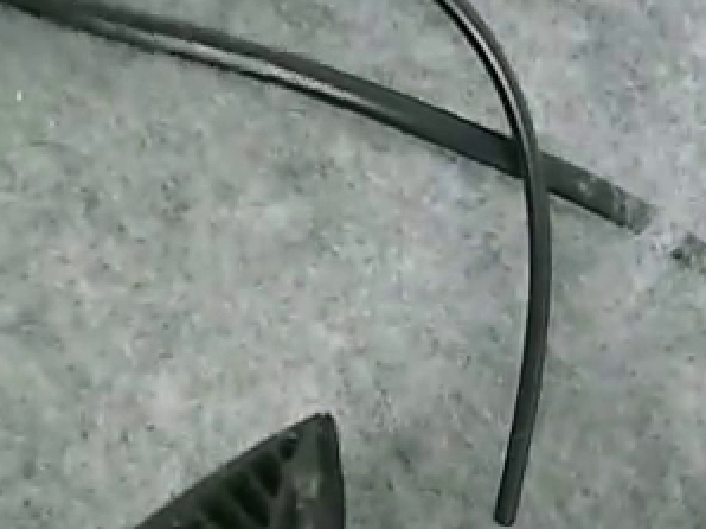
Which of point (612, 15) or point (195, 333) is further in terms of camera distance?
point (612, 15)

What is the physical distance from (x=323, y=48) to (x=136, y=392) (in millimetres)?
61

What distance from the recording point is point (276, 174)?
16.4 cm

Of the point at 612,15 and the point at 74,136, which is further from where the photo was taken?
the point at 612,15

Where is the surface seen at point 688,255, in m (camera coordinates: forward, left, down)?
(0.182, -0.058, -0.002)

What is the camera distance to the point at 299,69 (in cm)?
16.6

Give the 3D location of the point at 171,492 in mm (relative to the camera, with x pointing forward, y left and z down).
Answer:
(149, 25, 31)

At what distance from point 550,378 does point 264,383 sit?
1.82 inches

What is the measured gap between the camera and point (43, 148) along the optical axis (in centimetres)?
15.5

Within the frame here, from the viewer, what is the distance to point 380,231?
0.548 feet

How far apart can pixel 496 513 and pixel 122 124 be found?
80mm

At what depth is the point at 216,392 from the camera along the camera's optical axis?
0.506 feet

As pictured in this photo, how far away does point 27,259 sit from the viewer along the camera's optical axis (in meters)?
0.151

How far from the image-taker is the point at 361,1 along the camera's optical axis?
17.5cm

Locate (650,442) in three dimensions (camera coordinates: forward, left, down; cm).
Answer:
(17.2, -4.8, 2.9)

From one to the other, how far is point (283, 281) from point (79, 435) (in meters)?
0.036

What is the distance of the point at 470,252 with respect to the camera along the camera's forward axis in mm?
171

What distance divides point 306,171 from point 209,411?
0.129 feet

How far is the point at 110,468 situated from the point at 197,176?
0.144 ft

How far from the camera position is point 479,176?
174 millimetres
